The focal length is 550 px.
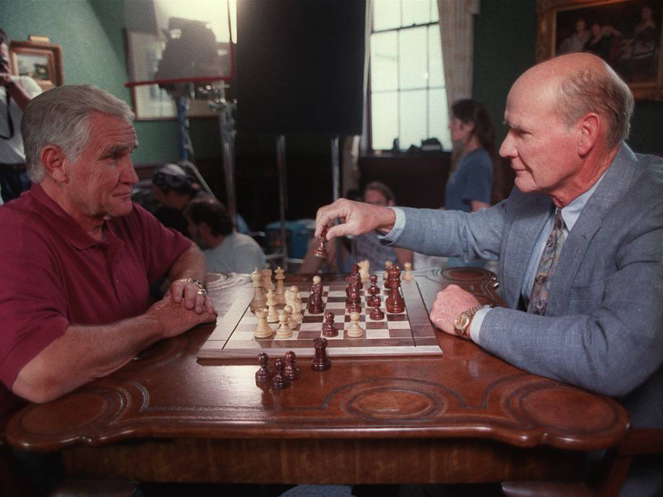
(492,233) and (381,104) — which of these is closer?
(492,233)

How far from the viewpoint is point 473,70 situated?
6107mm

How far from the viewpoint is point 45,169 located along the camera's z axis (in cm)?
168

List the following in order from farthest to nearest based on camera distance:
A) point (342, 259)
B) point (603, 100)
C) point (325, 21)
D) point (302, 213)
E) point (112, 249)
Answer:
point (302, 213), point (342, 259), point (325, 21), point (112, 249), point (603, 100)

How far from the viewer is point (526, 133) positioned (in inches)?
62.2

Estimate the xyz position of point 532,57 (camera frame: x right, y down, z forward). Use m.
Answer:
(2.08, -1.97, 5.67)

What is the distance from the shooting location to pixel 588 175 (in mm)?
1590

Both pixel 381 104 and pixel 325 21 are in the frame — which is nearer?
pixel 325 21

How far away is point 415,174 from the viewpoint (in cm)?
670

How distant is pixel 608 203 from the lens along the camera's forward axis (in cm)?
151

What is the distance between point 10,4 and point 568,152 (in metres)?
3.56

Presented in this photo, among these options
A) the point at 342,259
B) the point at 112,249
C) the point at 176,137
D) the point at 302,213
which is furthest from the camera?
the point at 302,213

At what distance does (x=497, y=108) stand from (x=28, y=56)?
180 inches

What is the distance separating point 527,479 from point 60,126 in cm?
160

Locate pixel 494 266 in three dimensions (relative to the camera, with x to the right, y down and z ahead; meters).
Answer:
(1.33, 0.15, 4.47)

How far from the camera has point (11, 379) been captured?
1.29 metres

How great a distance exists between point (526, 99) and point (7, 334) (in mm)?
1495

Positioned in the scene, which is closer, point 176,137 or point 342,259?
point 342,259

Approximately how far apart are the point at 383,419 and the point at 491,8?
574cm

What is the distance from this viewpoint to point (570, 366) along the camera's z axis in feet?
4.23

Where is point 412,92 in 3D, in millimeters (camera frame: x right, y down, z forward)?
(996, -1934, 6769)

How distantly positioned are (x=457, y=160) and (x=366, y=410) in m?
5.25

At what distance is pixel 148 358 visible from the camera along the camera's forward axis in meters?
1.54
